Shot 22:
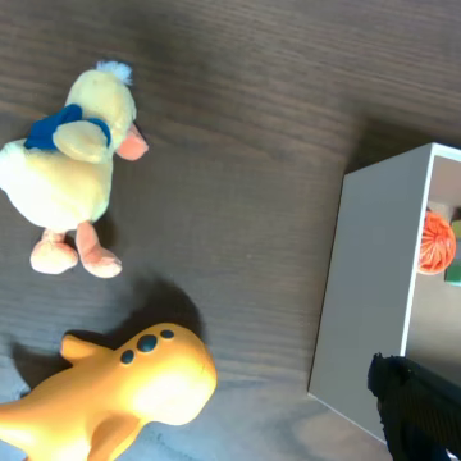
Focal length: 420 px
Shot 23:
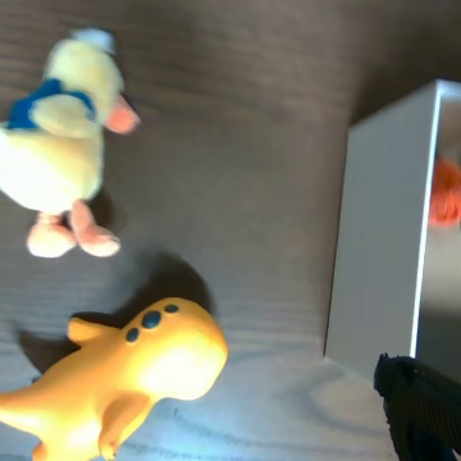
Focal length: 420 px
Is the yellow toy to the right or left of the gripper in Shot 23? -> Left.
